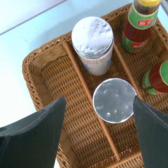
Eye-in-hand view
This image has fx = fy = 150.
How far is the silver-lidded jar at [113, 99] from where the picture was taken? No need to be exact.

18 centimeters

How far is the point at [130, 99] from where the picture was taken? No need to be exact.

18 centimeters

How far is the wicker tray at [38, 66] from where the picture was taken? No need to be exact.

35 centimeters

